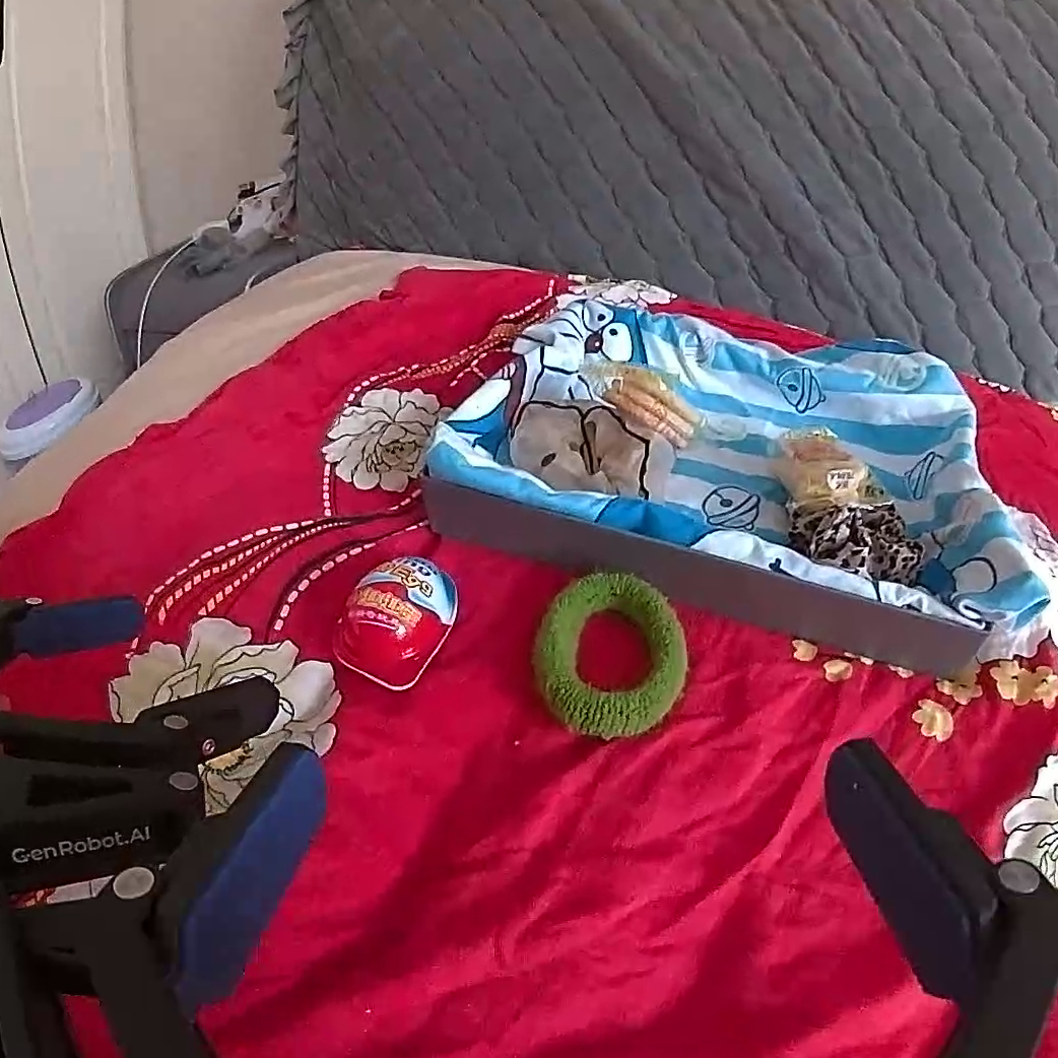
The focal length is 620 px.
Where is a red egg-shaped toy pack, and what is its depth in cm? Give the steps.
Pixel: (396, 617)
Edge pixels: (352, 592), (441, 645)
Apparent span = √((441 − 352)² + (645 − 592)²) = 104 px
True span ≈ 4.6 cm
Distance = focal length × true span ÷ apparent span = 620 × 4.6 ÷ 104 = 27.4 cm
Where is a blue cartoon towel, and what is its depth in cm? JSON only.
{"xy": [537, 439], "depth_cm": 33.4}
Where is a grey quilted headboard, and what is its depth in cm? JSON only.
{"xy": [837, 109], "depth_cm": 46.9}
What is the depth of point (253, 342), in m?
0.50
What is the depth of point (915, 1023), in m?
0.15
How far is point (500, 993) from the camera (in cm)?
17.2
